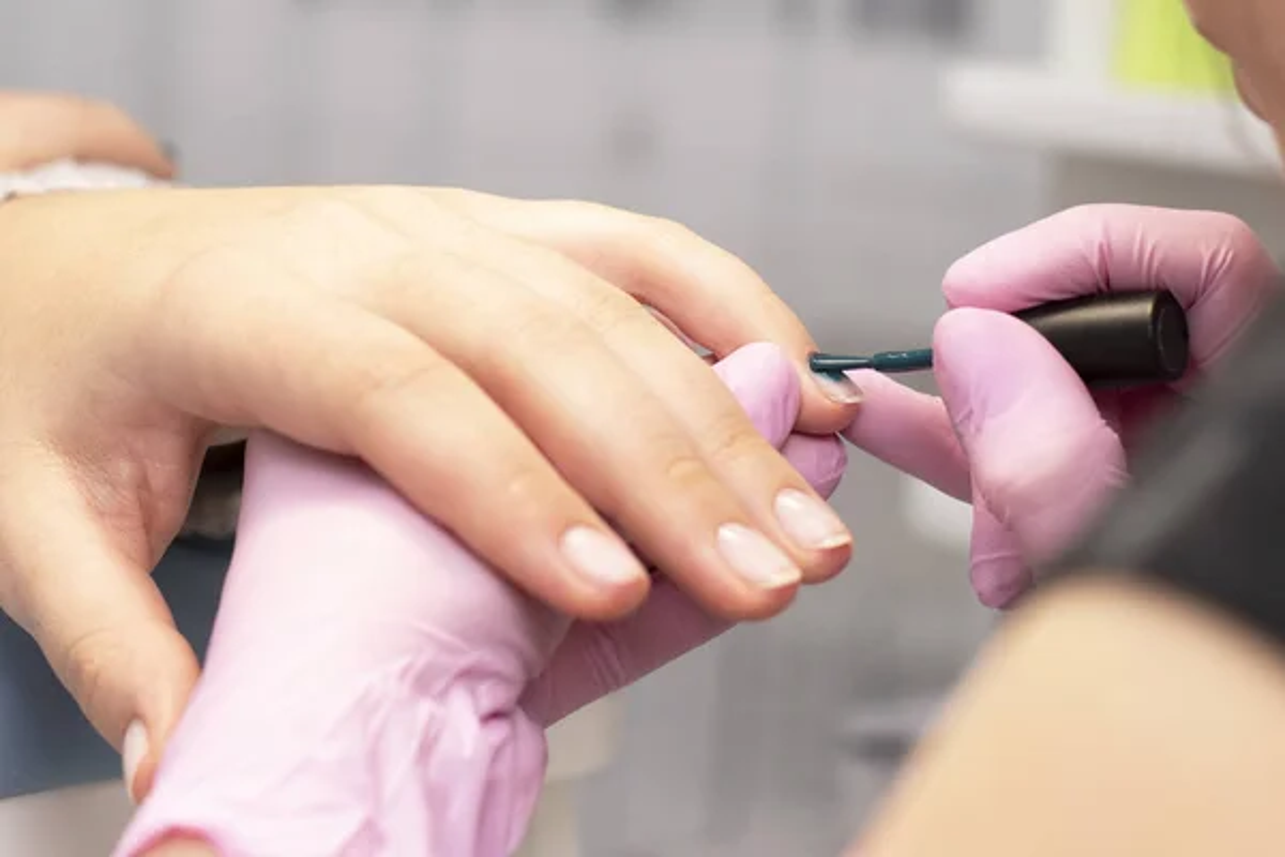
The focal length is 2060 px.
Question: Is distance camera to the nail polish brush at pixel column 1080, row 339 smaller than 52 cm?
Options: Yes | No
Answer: Yes

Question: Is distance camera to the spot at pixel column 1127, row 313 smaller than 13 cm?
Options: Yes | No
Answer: No

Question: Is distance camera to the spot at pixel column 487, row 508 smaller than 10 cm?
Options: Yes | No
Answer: No

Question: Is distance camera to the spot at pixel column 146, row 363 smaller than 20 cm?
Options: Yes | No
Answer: No

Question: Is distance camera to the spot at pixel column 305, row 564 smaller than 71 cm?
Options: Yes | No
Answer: Yes

